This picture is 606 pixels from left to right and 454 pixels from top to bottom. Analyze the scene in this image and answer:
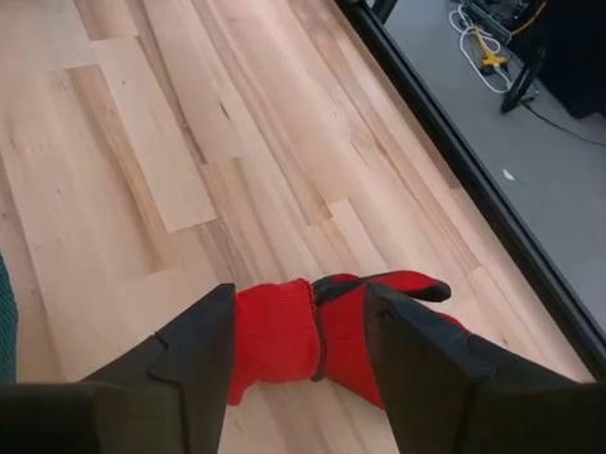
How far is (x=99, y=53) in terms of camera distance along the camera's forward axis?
354 mm

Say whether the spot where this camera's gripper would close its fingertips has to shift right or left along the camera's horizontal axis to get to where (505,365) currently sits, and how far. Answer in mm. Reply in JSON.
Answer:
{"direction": "right", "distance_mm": 32}

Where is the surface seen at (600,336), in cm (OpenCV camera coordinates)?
(26.1, 9.6, 38.4)

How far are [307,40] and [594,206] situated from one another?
191.2 cm

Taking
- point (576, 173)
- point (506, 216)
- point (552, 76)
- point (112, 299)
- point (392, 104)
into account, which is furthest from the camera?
point (552, 76)

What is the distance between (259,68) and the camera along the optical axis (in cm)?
41.1

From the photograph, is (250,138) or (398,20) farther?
(398,20)

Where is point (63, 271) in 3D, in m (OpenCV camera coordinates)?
(-0.164, 0.031, 0.265)

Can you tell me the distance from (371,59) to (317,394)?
1.200 ft

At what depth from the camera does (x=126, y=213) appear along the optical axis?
0.30 metres

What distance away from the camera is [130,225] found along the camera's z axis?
29.6cm

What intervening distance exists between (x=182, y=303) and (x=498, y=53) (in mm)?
2350

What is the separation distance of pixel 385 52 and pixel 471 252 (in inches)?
9.34

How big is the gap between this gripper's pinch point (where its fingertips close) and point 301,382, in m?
0.20

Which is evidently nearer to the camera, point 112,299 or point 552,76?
point 112,299

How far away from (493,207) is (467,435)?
0.39 m

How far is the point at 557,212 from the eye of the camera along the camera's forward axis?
5.881ft

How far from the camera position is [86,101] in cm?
32.8

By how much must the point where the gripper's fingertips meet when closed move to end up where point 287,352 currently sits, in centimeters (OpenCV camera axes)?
(-1.0, 5.8, 14.2)

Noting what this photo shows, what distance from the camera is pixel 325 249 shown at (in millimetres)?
345

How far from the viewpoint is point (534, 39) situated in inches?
83.08

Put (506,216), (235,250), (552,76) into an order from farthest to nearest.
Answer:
(552,76) → (506,216) → (235,250)

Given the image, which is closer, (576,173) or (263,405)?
(263,405)

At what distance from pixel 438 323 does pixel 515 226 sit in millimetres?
372

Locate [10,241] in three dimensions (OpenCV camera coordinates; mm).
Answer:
(-200, 10, 261)

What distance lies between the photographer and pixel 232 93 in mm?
385

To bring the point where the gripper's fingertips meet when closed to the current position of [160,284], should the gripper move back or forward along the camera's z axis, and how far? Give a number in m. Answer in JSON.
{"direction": "forward", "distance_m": 0.176}
